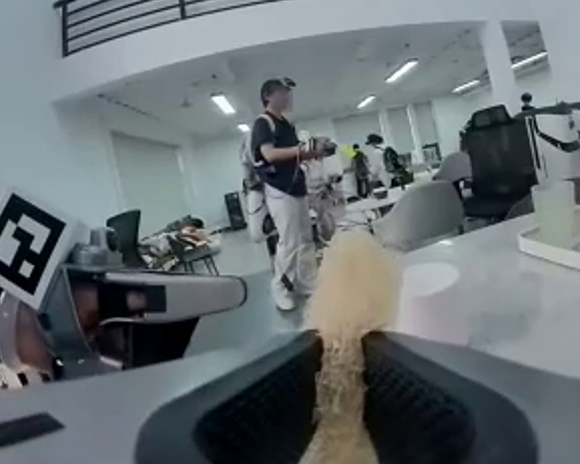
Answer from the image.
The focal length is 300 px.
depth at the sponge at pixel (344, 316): 11 centimetres.
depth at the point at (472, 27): 266 centimetres.
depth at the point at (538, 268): 38 centimetres.
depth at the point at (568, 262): 35 centimetres.
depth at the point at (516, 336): 28 centimetres.
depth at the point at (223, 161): 557 centimetres.
